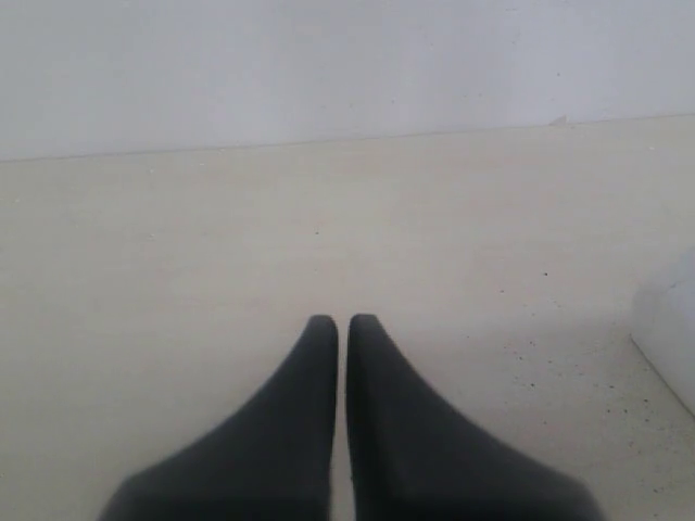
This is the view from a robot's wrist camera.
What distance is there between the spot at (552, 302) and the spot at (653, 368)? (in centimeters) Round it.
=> 8 centimeters
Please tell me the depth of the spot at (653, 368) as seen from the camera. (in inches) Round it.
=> 13 inches
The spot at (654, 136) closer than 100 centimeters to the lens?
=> yes
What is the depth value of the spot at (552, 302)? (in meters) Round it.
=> 0.39 meters
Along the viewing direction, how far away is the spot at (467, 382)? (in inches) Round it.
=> 13 inches
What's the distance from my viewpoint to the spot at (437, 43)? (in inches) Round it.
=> 25 inches
